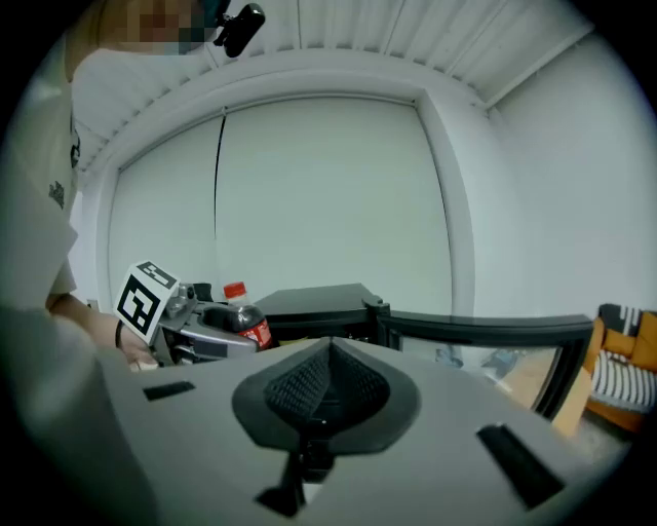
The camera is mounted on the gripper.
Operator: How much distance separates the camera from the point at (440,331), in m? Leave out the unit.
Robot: 0.201
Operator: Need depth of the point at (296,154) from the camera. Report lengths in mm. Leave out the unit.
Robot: 961
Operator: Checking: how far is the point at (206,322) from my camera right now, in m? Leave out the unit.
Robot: 0.181
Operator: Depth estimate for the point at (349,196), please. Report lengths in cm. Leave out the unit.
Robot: 99.3
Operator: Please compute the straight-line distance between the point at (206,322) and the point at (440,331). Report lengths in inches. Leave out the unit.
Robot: 13.9
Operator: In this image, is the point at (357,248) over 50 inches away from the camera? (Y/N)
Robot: N
